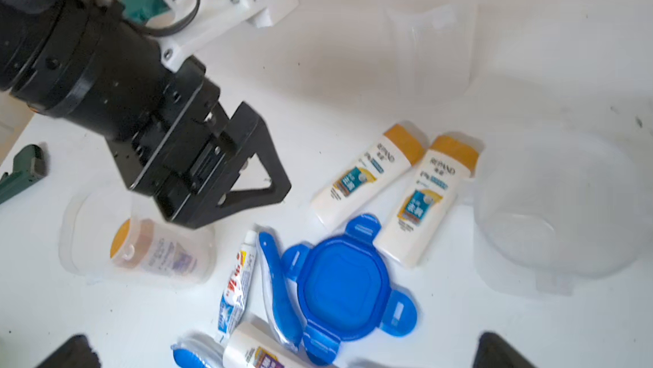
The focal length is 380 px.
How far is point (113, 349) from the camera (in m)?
0.42
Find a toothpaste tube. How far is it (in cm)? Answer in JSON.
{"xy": [235, 297], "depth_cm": 39.4}
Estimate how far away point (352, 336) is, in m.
0.34
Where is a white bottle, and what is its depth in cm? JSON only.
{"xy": [448, 163], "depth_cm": 37.3}
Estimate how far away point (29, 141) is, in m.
0.64
